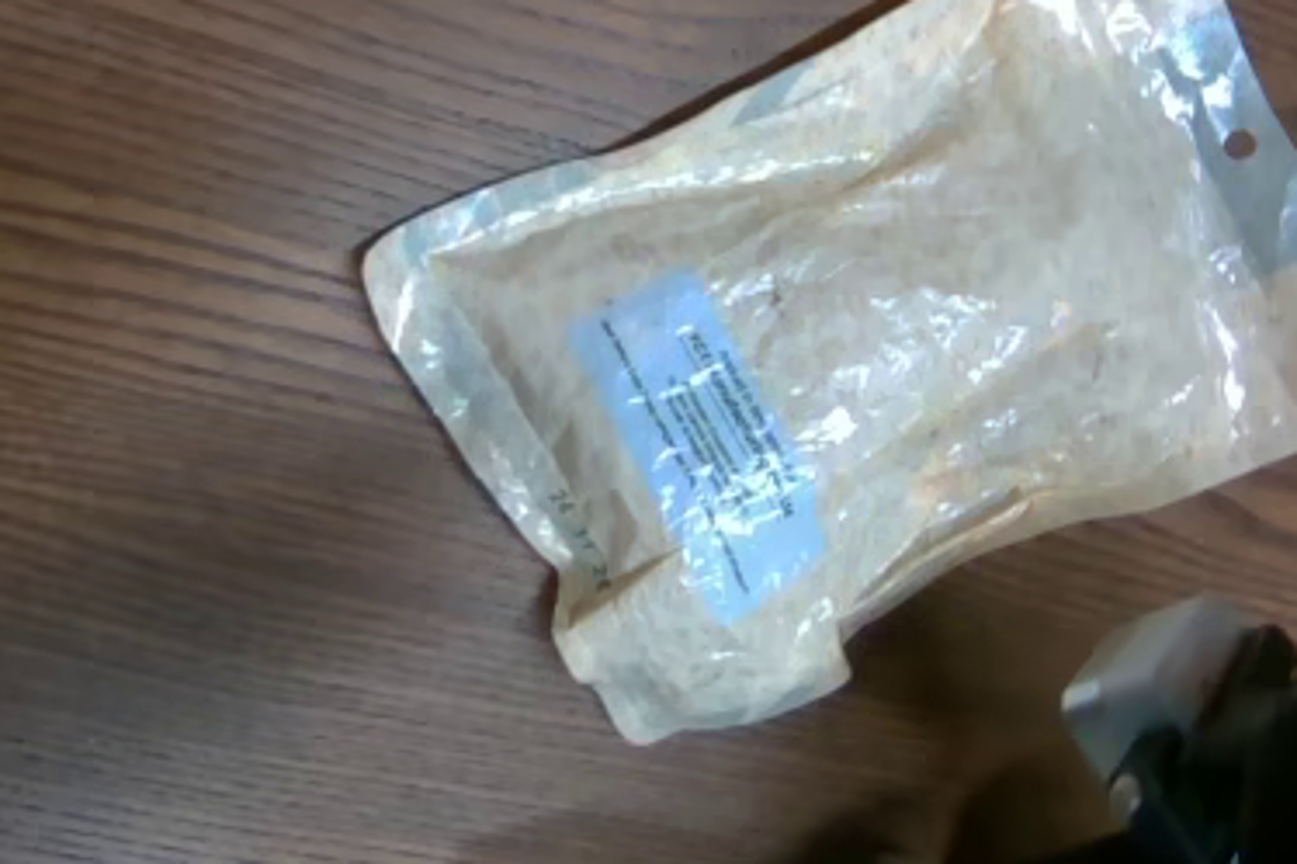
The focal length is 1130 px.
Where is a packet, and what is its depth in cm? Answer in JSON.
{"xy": [941, 307], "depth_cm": 26.5}
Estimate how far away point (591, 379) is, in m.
0.256
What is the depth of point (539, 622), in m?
0.279
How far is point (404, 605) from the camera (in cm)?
27.2
